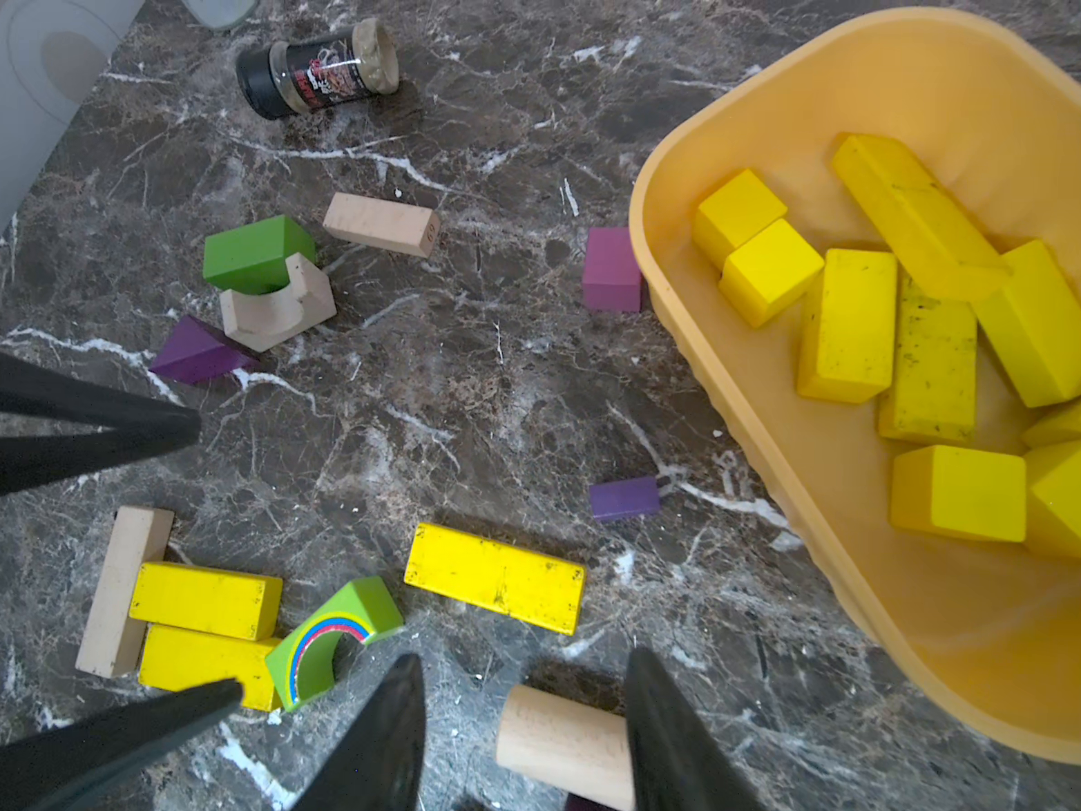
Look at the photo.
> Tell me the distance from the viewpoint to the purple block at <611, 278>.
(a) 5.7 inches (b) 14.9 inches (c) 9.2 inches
c
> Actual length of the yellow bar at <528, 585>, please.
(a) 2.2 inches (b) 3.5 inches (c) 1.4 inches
b
